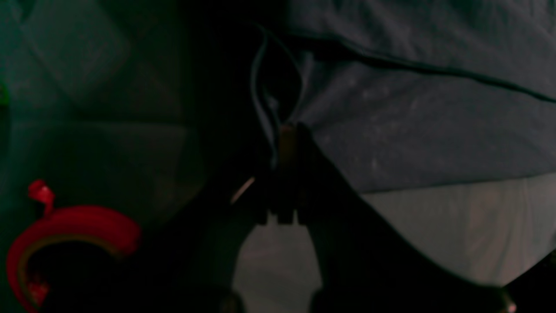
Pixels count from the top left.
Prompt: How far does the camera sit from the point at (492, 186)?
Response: 20.1 centimetres

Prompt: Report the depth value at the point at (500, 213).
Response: 21.6 centimetres

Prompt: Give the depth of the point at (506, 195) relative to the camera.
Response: 21.5 centimetres

